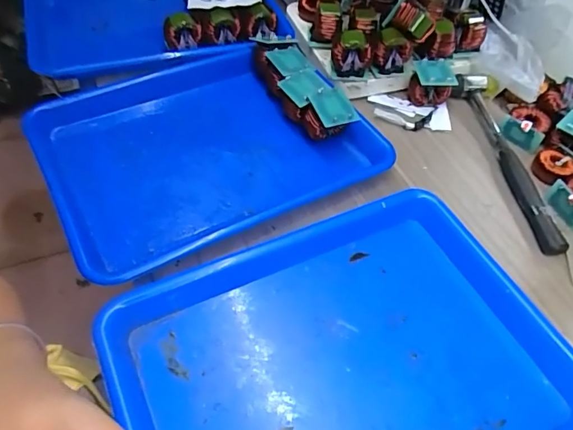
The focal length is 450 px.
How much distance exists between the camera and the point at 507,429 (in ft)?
1.131

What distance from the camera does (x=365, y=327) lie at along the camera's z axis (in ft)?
1.273

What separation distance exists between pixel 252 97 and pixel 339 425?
394mm

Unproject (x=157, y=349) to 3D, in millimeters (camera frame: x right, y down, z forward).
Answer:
(-103, 107, 361)

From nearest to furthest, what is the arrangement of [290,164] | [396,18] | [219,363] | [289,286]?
[219,363], [289,286], [290,164], [396,18]

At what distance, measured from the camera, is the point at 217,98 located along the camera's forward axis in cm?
55.8

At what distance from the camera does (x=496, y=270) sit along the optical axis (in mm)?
407

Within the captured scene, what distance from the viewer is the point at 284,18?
64.5cm

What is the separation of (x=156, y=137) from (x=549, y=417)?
0.457 metres

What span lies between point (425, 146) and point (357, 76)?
119mm

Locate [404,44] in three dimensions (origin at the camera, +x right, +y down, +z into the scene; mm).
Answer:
(143, -206, 547)

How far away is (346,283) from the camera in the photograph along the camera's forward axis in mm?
418

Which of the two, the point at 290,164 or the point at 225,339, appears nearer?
the point at 225,339

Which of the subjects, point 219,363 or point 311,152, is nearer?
point 219,363

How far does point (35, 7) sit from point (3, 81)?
93.5cm

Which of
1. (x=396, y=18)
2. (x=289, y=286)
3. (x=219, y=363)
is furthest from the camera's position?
(x=396, y=18)

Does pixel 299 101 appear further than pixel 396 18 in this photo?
No

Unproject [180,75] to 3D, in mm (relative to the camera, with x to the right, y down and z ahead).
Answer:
(-133, -174, 563)

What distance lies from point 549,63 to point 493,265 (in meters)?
0.367

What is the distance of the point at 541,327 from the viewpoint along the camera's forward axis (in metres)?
0.375

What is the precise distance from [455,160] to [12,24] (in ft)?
5.245

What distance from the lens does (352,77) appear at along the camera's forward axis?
0.555 metres

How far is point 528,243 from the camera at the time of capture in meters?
0.465
